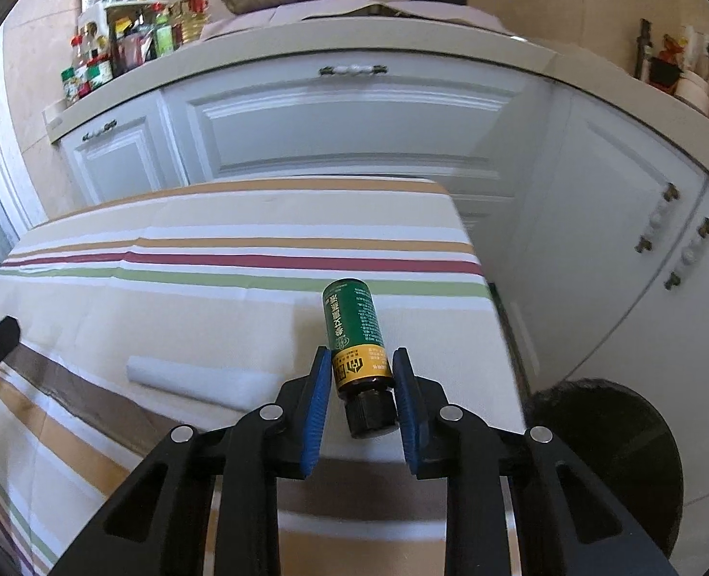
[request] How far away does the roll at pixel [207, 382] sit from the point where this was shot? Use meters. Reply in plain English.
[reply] It's 0.134 metres away.
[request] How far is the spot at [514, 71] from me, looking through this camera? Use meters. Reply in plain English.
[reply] 0.400 metres.
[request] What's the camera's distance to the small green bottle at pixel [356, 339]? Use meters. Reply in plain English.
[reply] 0.116 metres or so.
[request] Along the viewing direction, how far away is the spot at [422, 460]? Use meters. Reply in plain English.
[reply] About 0.062 metres.
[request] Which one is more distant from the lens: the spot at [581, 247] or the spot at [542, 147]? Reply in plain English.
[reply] The spot at [542, 147], I'd say.
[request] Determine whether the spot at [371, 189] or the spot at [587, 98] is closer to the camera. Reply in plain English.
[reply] The spot at [371, 189] is nearer the lens.
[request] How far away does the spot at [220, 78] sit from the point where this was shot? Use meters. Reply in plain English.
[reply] About 0.419 metres.
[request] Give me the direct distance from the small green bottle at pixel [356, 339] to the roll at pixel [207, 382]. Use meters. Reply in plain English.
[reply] Somewhere around 0.083 metres.
